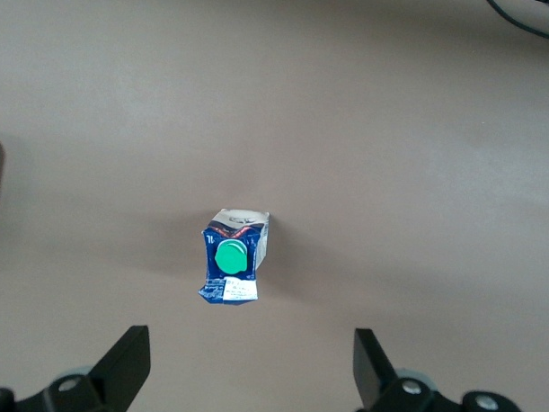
**How far are the spot at [361, 209] and the spot at [169, 159] from each other?
Options: 7 centimetres | 65 centimetres | 15 centimetres | 31 centimetres**
31 centimetres

**How far from the spot at [18, 240] is the green cap at [232, 257]?
Options: 43 centimetres | 78 centimetres**
43 centimetres

**Depth check: is the spot at [63, 89] in front of the green cap at [232, 257] from the camera's point of view?
Options: Yes | No**
No

**So how far away from us is the spot at [361, 209] in this picture?
Options: 54 centimetres | 25 centimetres**
54 centimetres

**Looking at this photo, what's the depth of the spot at [18, 240]?
Options: 26 centimetres | 56 centimetres | 6 centimetres | 12 centimetres**
56 centimetres

**Guess how far the spot at [236, 269] is from the lens.
Options: 34 centimetres | 21 centimetres**
34 centimetres

